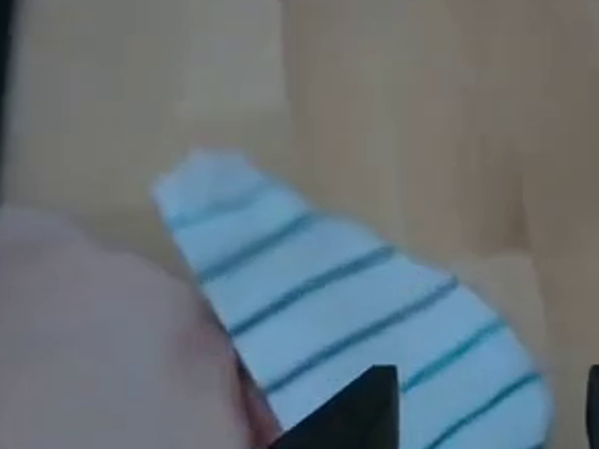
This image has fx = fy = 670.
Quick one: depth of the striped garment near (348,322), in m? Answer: Somewhere near 0.202 meters.
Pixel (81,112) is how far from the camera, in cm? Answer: Maybe 30.0 centimeters.
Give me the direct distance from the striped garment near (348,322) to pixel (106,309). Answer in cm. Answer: I get 10.0 centimeters.
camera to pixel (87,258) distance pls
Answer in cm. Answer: I'd say 26.7 centimeters.
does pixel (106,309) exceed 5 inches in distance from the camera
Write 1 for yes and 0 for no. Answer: 1
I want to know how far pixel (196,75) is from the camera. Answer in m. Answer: Estimated at 0.295 meters.
